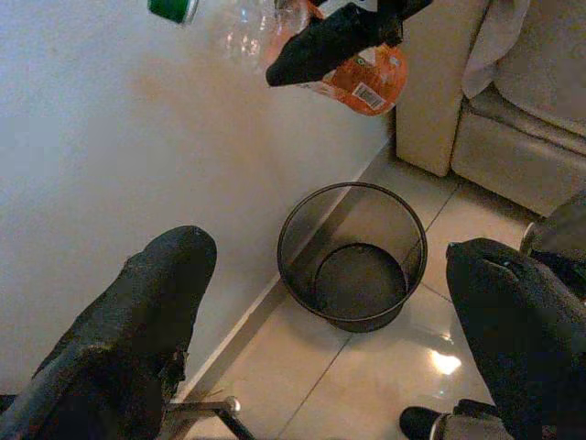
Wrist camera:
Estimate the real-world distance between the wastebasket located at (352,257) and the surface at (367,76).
Approx. 64.5 centimetres
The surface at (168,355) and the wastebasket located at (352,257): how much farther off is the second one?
Approx. 81.2 centimetres
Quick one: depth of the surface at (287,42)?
Approx. 23.1 centimetres
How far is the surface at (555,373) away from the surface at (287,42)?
Approx. 22.2 centimetres
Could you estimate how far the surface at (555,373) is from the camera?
Approx. 6.4 centimetres
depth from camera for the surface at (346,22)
Approx. 20.8 centimetres
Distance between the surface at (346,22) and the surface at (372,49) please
Approx. 6.3 centimetres
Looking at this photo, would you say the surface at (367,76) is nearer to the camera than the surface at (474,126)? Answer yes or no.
Yes
